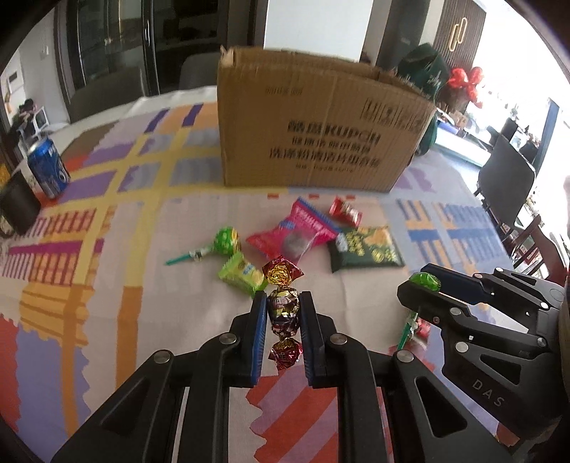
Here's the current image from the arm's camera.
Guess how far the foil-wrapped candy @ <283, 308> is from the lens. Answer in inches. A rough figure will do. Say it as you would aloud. four inches
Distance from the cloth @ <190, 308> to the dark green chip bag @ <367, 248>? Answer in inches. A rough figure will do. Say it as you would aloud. seven inches
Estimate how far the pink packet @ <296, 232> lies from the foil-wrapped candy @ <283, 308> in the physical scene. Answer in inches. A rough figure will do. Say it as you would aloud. four inches
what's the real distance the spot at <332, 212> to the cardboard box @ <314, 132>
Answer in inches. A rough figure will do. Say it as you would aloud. three inches
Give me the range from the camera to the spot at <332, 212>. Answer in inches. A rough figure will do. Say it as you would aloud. nine inches
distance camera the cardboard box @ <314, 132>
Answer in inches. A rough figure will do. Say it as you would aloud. eight inches
